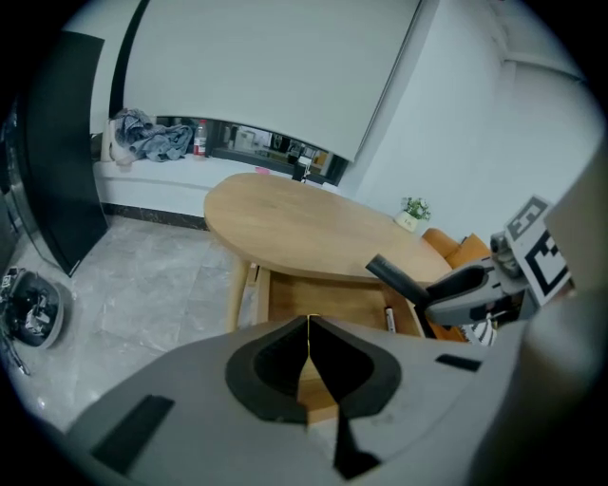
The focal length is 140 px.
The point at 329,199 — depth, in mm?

Looks like 520 mm.

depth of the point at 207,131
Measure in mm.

Close to 571 mm.

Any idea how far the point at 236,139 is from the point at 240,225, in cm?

Around 114.1 cm.

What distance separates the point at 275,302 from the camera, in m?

Its depth is about 0.255 m.

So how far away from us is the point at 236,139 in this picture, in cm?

Looks like 91.2 cm.

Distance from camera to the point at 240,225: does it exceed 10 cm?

yes

